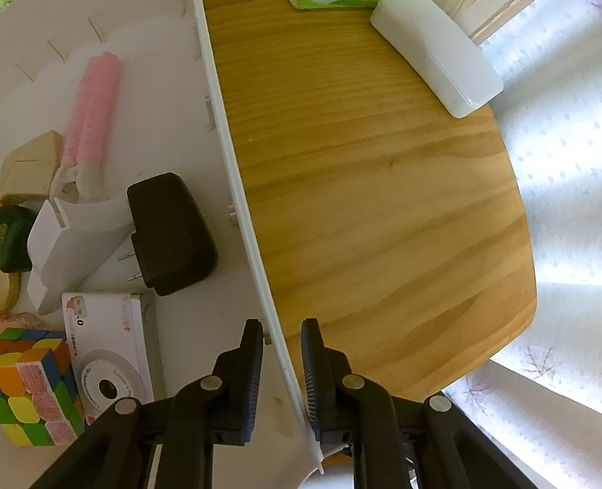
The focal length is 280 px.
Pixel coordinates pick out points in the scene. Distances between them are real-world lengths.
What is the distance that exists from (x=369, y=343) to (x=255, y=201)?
21.0 cm

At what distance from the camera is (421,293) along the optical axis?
33.2 cm

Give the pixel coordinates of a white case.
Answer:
[437, 53]

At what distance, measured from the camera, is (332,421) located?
0.067 m

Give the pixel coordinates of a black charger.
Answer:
[169, 232]

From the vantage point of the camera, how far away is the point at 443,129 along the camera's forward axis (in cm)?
35.2

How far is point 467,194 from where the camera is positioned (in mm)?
354

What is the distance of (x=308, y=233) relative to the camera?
0.310m

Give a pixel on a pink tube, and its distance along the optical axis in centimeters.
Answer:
(93, 104), 24.8 centimeters

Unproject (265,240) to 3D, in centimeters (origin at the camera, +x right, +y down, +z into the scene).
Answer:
(-3.7, -0.4, 30.2)

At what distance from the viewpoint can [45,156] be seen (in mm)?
235

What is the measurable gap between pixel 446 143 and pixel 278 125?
9.35 inches

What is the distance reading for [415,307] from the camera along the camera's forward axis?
330mm

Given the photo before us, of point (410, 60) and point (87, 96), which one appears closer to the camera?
point (87, 96)

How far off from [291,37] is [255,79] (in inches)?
3.71

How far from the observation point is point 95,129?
0.252 metres

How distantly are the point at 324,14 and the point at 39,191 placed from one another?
46.5 cm

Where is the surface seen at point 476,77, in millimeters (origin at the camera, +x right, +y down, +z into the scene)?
(268, -249, 312)
